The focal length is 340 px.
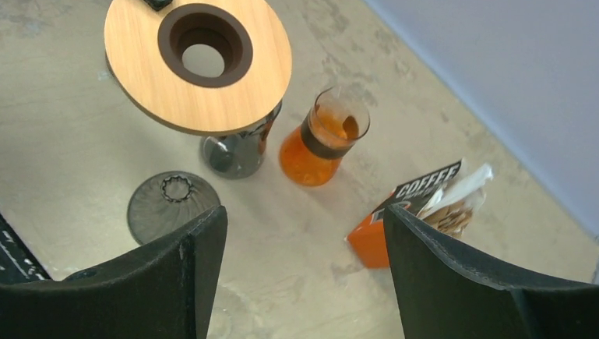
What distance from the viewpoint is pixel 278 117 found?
526 mm

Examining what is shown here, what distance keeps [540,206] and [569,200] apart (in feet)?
0.27

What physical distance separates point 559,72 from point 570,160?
17.9 centimetres

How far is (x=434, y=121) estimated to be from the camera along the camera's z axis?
634 millimetres

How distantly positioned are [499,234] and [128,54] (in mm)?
606

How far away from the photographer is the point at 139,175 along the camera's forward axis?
0.42 meters

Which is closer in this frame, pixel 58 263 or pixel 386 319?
pixel 58 263

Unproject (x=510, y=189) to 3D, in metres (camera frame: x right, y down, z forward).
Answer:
(0.400, 0.038, 0.625)

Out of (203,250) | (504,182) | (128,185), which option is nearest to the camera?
(203,250)

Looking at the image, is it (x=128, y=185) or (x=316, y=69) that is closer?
(x=128, y=185)

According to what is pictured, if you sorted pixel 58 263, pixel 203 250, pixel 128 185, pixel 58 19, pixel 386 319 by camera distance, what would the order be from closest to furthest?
pixel 203 250, pixel 58 263, pixel 128 185, pixel 386 319, pixel 58 19

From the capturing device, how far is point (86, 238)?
37.8 cm

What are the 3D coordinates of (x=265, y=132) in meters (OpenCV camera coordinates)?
(-0.039, -0.042, 0.385)

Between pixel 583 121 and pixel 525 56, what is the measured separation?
0.15m

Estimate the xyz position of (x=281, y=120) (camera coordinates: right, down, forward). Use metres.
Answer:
(-0.027, -0.075, 0.524)

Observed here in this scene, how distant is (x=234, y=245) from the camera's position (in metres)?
0.42

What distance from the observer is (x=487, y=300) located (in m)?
0.06

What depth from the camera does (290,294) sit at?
42.1 cm

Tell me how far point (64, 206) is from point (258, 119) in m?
0.29

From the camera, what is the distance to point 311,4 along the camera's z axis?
66.1 centimetres

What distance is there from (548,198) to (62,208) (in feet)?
2.65

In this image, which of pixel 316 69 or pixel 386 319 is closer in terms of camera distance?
pixel 386 319

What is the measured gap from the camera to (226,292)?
0.40 m
